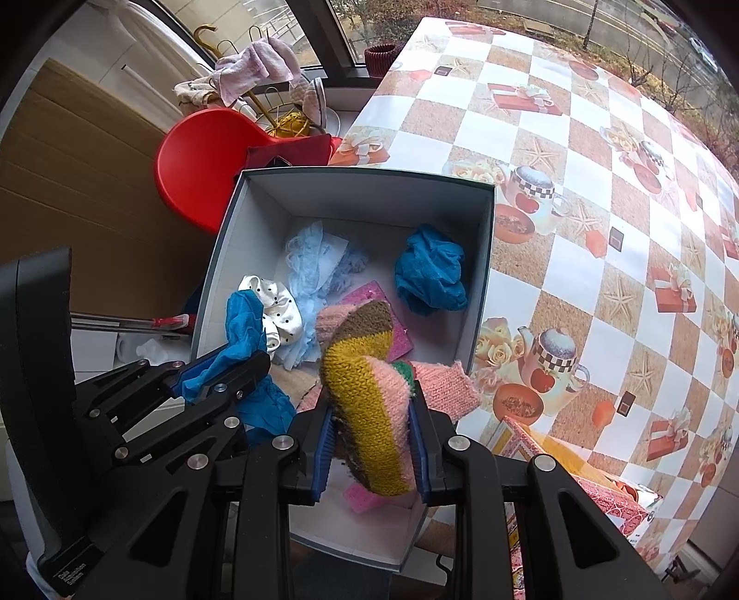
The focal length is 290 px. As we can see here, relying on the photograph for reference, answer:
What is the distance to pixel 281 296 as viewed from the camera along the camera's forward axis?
0.232 meters

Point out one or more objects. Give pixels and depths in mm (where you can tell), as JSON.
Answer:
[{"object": "open box", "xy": [485, 257], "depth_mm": 162}, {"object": "pink sponge", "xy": [366, 294]}]

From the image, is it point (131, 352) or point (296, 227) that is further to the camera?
point (131, 352)

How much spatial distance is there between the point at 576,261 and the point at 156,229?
96.1cm

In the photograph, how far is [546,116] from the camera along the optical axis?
241 millimetres

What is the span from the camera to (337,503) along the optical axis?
230 mm

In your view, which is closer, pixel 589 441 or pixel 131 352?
pixel 589 441

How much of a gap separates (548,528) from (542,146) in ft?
1.159

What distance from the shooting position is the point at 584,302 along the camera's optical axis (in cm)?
22.3

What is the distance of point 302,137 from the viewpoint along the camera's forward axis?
2.019ft

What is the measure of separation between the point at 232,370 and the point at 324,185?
0.519 ft

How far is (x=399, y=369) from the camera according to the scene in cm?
11.2

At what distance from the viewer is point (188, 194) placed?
0.504m

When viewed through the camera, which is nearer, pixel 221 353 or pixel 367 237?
pixel 221 353

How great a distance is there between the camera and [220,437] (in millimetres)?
93

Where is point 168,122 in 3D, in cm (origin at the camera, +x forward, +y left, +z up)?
(73.8, 84.0, 79.5)

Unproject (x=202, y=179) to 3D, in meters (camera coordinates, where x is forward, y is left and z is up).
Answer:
(0.532, 0.404, 0.322)

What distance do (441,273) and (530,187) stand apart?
0.170 meters
